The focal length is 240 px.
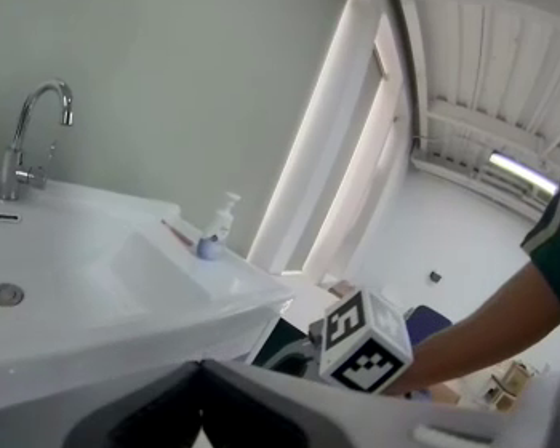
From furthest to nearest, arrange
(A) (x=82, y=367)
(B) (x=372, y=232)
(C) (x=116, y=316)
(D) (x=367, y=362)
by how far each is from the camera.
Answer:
1. (B) (x=372, y=232)
2. (C) (x=116, y=316)
3. (D) (x=367, y=362)
4. (A) (x=82, y=367)

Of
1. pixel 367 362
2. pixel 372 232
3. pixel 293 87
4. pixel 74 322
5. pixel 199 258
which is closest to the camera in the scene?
pixel 367 362

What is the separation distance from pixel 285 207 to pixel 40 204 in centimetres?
128.9

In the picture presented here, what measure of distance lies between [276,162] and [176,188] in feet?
2.258

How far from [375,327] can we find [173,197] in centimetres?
86.8

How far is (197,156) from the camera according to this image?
0.919 m

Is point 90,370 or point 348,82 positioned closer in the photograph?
point 90,370

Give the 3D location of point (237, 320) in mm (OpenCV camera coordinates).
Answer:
(-59, 149, 351)

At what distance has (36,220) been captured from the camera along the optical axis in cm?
31.4

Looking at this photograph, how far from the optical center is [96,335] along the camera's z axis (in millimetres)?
151

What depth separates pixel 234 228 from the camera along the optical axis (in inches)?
51.57

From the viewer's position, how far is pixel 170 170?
83.1 centimetres

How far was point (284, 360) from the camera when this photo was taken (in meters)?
0.297

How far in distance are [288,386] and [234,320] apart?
0.284 meters

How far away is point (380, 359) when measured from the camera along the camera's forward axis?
0.656 ft

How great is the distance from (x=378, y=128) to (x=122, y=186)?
244.6 cm

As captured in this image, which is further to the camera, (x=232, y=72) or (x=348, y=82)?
(x=348, y=82)

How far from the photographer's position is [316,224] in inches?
90.72

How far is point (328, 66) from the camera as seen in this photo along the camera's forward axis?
1497 mm

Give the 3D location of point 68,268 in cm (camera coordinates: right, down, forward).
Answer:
(-45.0, 9.2, 37.9)

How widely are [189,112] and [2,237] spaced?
735mm

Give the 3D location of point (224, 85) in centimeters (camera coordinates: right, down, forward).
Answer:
(-18.9, -56.4, 90.4)
